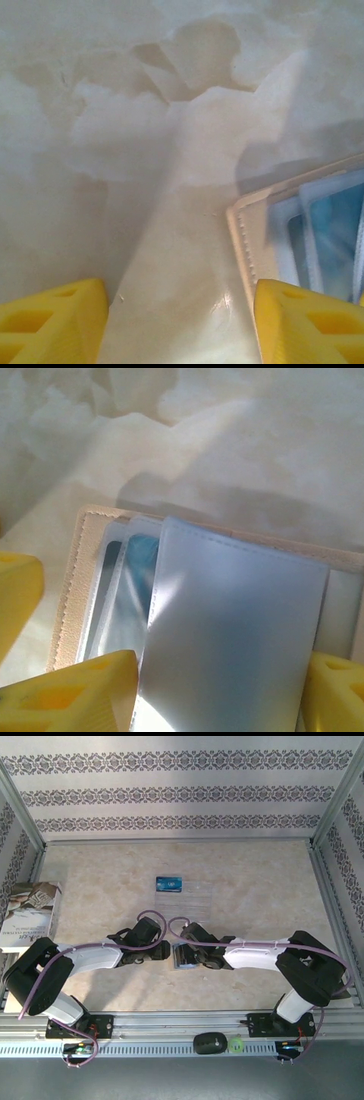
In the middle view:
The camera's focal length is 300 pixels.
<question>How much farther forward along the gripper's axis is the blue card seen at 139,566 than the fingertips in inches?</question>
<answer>0.7</answer>
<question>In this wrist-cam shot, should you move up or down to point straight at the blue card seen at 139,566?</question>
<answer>up</answer>
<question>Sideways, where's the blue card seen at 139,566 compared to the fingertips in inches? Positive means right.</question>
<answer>-1.0</answer>
